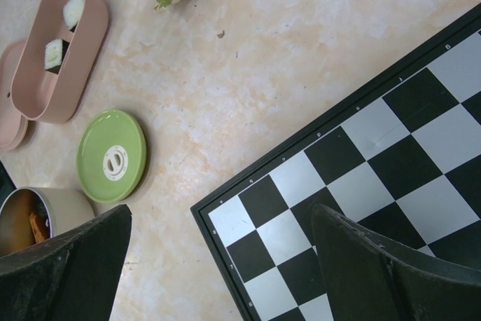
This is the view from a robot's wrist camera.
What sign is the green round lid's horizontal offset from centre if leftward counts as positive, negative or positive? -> positive
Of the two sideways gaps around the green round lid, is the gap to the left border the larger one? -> no
